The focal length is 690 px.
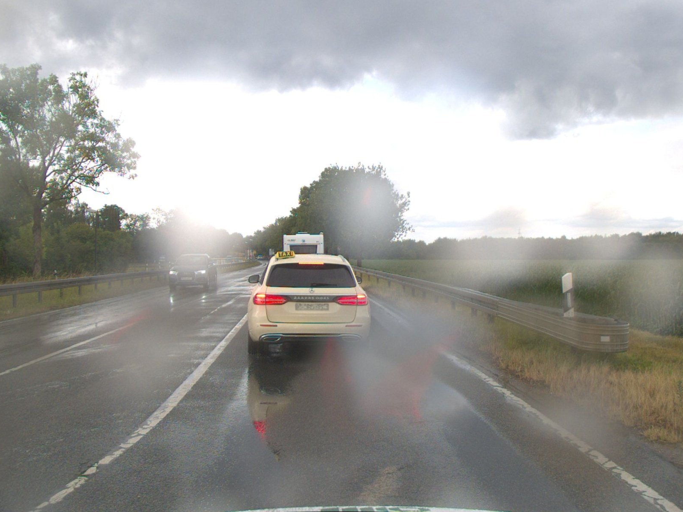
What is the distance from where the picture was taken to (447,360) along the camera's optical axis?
10001mm

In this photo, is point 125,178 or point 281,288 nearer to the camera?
point 281,288

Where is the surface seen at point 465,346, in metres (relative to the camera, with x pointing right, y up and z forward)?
(2.03, -1.42, 11.27)

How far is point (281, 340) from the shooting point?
30.9 ft

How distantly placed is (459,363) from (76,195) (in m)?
33.2

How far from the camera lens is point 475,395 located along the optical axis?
7.54 meters

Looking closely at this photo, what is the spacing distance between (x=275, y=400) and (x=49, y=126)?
33430 mm

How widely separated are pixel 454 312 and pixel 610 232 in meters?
7.18

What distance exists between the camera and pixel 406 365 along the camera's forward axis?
9.62 m

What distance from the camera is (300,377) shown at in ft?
28.0

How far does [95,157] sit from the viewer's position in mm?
34875

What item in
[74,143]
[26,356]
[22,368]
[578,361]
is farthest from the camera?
[74,143]

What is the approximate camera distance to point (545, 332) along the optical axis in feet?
32.3

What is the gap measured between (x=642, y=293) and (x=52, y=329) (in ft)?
57.1

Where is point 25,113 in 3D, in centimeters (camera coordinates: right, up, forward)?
(-1635, 703, 3564)

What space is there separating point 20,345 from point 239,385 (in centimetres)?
468

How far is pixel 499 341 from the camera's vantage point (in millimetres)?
11053

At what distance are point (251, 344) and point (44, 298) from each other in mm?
16226

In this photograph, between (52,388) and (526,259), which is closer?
(52,388)

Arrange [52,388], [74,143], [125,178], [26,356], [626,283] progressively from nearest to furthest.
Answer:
[52,388] → [26,356] → [626,283] → [74,143] → [125,178]

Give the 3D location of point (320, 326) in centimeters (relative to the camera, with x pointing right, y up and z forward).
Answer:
(-29, -92, 943)

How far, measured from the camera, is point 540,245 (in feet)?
29.7

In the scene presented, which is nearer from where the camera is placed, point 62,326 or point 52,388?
point 52,388
